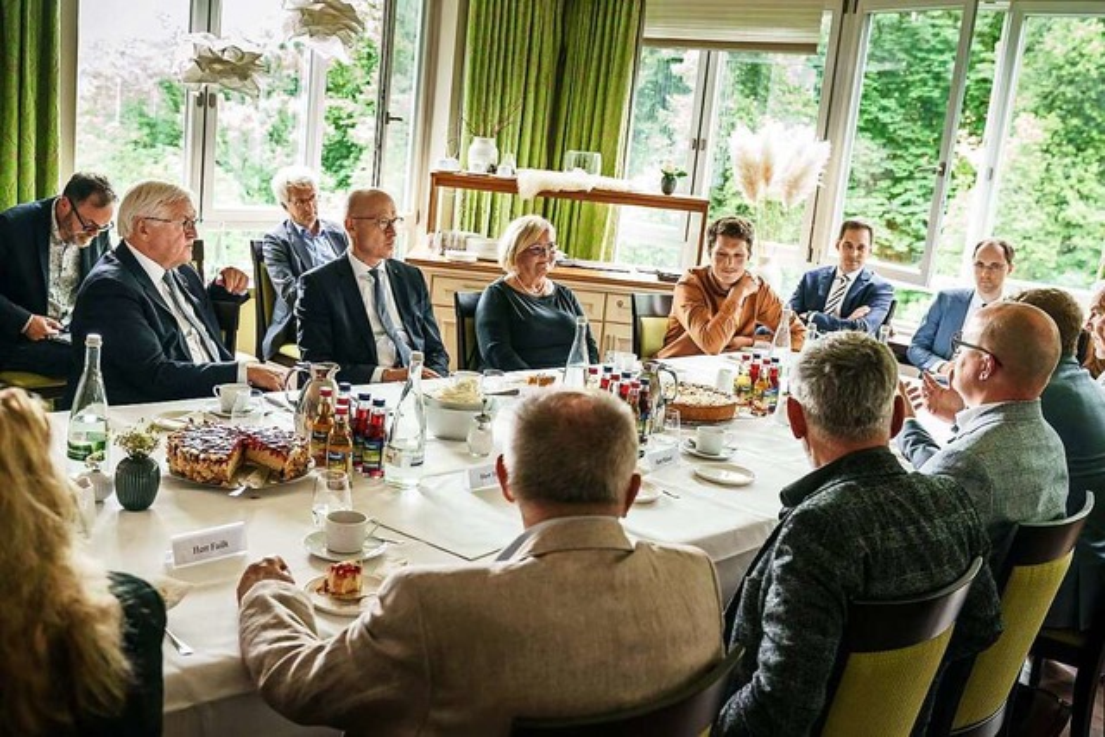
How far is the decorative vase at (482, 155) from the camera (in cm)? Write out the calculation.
Endpoints: (482, 136), (482, 174)
Actual span ≈ 20.8 cm
Span in pixels = 174 − 136 = 38 px
Focal length ≈ 1080 px
Depth = focal length × actual span ÷ span in pixels = 1080 × 20.8 ÷ 38 = 591.2 cm
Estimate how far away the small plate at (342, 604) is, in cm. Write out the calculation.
Endpoints: (303, 588), (379, 588)
Actual span ≈ 11.6 cm
Span in pixels = 379 − 303 = 76 px
Depth = focal length × actual span ÷ span in pixels = 1080 × 11.6 ÷ 76 = 164.8 cm
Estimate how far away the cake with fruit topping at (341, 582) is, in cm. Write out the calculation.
Endpoints: (324, 582), (362, 582)
Actual span ≈ 5.8 cm
Span in pixels = 362 − 324 = 38 px
Depth = focal length × actual span ÷ span in pixels = 1080 × 5.8 ÷ 38 = 164.8 cm
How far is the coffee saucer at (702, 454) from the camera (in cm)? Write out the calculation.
Endpoints: (680, 446), (733, 455)
Actual span ≈ 13.8 cm
Span in pixels = √((733 − 680)² + (455 − 446)²) = 54 px
Depth = focal length × actual span ÷ span in pixels = 1080 × 13.8 ÷ 54 = 276.0 cm
